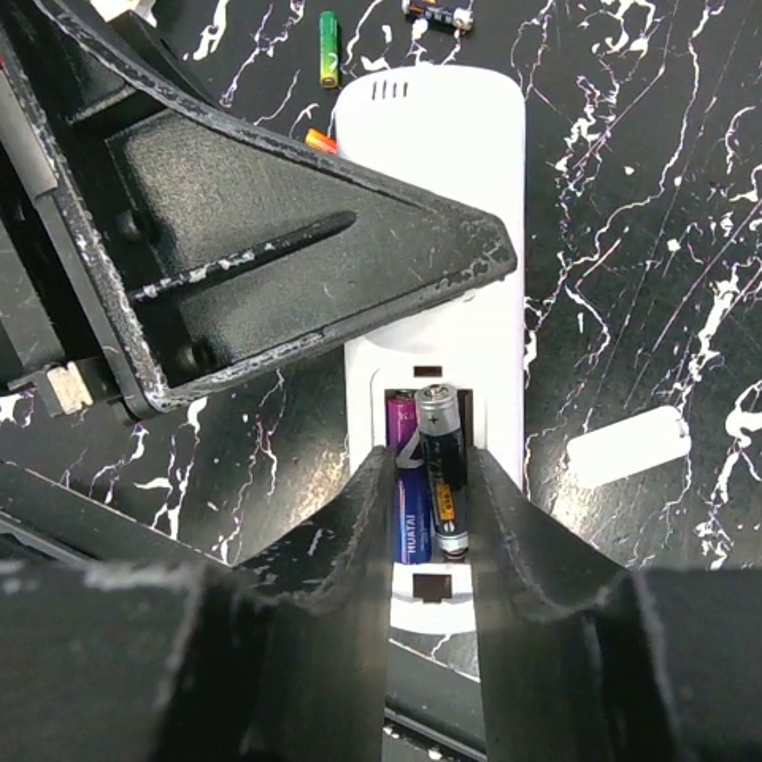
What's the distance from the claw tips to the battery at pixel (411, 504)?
0.011 m
